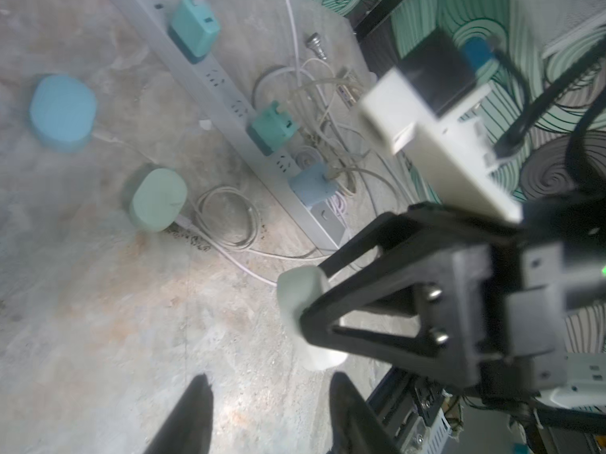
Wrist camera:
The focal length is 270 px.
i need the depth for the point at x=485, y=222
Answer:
13.5 centimetres
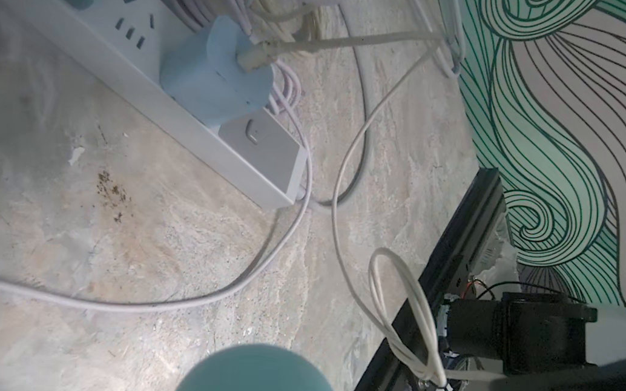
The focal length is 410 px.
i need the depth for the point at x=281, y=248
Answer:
31.9 centimetres
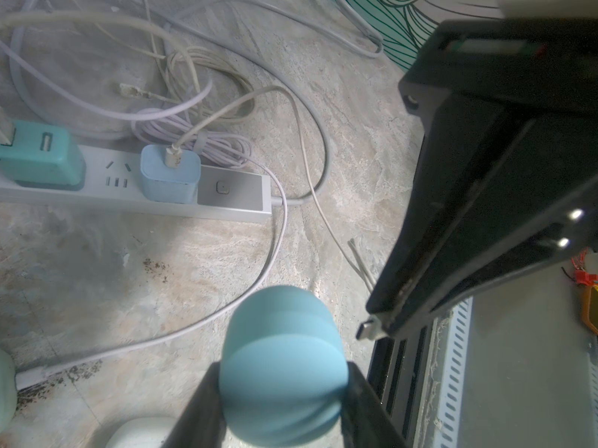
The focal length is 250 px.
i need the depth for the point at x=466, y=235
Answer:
8.1 centimetres
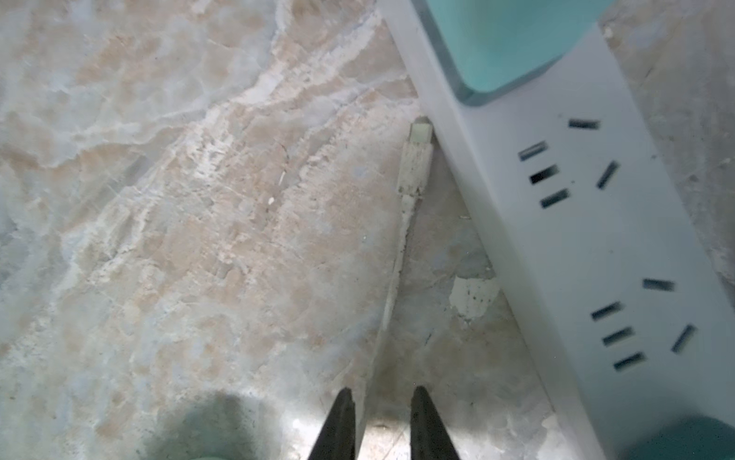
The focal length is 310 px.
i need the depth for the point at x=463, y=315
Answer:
11.1 centimetres
